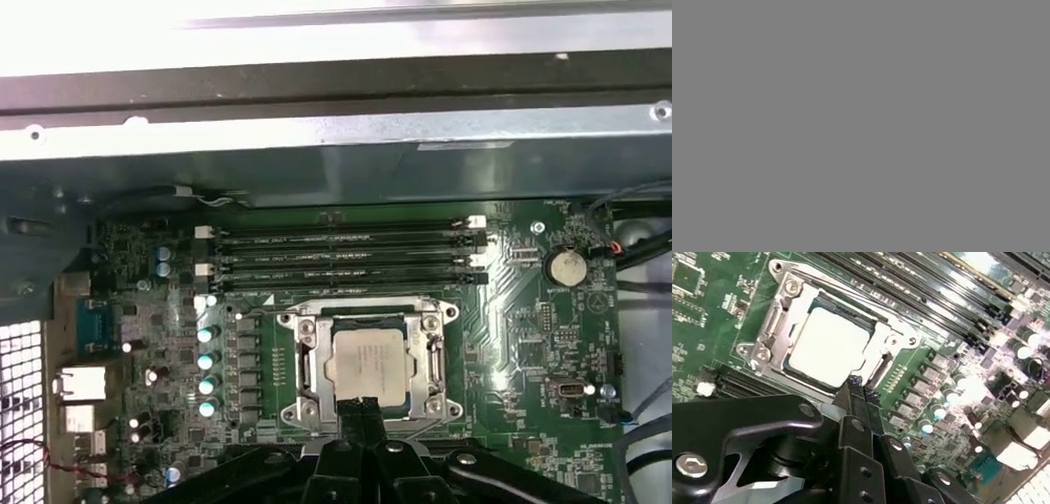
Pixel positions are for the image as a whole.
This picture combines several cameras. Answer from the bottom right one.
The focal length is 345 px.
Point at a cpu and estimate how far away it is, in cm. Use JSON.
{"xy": [827, 348], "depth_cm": 21.4}
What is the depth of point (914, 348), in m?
0.22
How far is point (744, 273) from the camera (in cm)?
19.8
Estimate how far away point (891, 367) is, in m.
0.23
